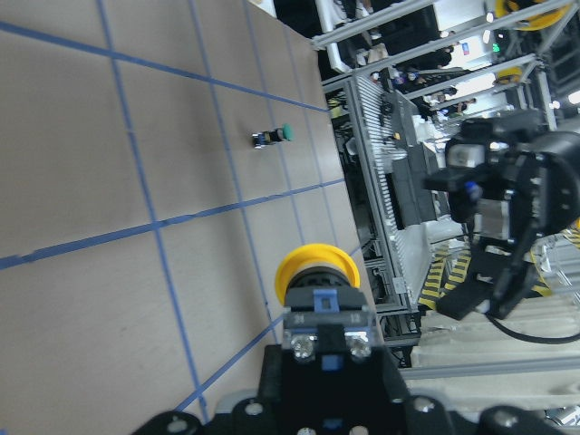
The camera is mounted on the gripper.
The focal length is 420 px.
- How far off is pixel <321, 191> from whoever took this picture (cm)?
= 121.4
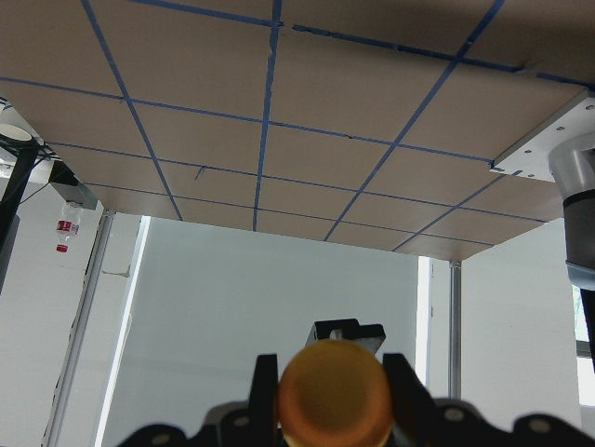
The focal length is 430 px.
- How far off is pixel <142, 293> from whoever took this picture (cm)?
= 178.3
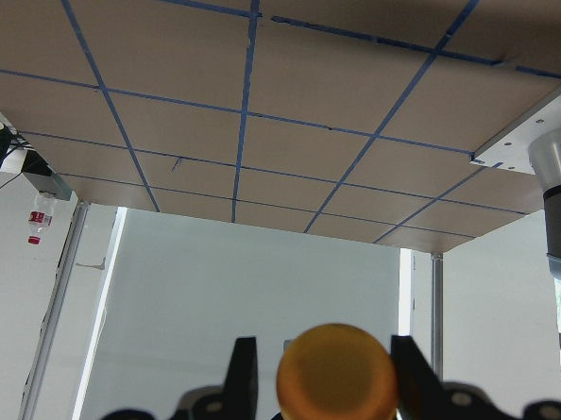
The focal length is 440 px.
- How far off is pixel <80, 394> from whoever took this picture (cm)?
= 174.8
